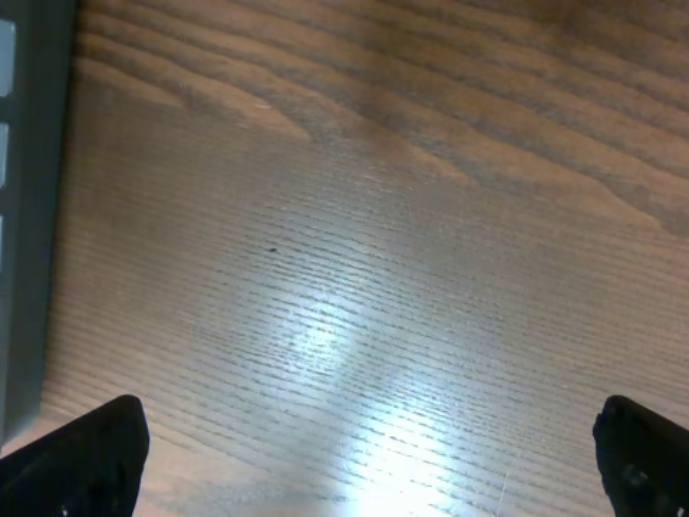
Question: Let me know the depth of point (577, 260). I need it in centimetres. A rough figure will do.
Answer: 20

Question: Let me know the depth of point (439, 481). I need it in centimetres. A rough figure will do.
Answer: 24

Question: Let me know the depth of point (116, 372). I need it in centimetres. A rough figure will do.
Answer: 26

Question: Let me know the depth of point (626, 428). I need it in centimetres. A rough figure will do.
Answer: 8

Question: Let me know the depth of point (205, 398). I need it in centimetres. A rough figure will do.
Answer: 25

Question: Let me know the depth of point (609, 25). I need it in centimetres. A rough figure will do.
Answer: 18

